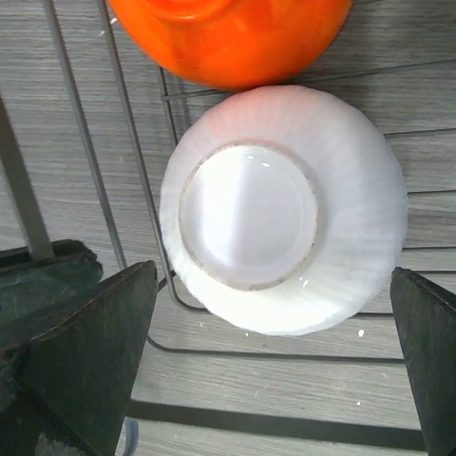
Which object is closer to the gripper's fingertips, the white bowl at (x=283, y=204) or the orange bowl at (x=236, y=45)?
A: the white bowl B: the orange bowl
A
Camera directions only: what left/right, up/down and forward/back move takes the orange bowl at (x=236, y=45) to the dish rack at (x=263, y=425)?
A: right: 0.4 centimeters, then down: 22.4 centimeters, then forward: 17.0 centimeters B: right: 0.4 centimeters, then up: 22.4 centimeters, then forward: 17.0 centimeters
A
